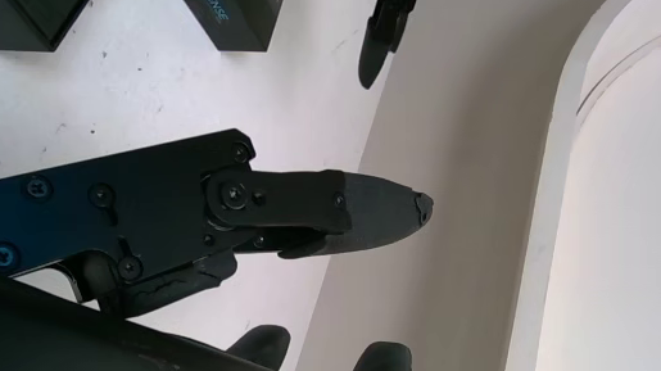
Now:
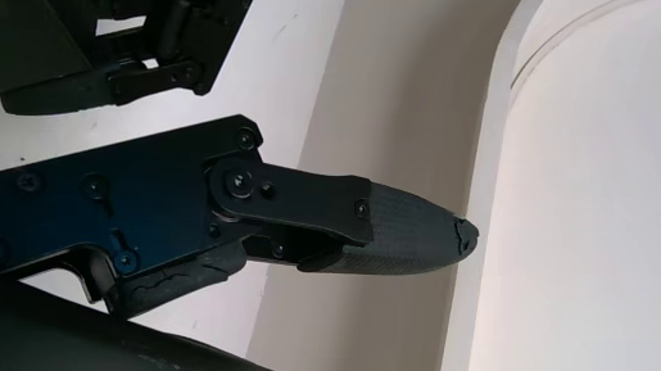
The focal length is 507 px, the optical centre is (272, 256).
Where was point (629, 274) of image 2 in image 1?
out of view
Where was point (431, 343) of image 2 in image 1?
[490, 365]
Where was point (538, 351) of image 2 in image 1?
out of view
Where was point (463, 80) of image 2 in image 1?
[528, 100]
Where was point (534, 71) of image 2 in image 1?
[604, 92]
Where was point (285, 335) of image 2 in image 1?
[335, 349]
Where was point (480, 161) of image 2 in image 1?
[545, 176]
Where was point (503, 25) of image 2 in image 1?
[571, 46]
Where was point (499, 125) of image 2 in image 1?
[566, 140]
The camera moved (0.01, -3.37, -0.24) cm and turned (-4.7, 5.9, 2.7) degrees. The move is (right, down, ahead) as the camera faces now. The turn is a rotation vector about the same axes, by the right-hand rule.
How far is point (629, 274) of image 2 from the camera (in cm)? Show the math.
Same point in image 1: out of view, so can't triangulate
Depth by eye ≈ 56.0 cm
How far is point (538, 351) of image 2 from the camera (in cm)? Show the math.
Same point in image 1: out of view, so can't triangulate
Depth by eye ≈ 55.2 cm
